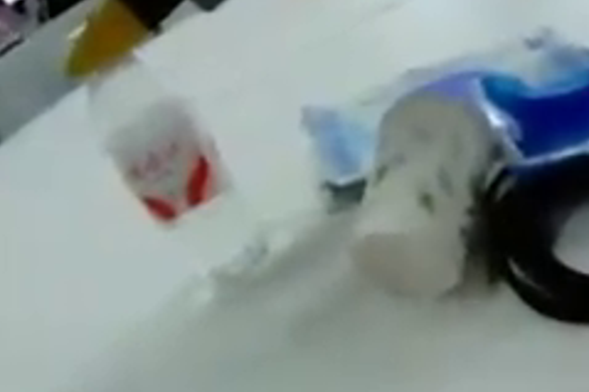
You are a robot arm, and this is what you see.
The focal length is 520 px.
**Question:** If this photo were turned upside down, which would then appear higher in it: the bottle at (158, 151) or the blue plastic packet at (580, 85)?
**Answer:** The bottle

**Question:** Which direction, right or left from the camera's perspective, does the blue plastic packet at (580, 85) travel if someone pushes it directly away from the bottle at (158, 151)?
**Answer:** Right

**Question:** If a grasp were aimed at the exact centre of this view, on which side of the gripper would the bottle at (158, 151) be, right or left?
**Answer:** Left

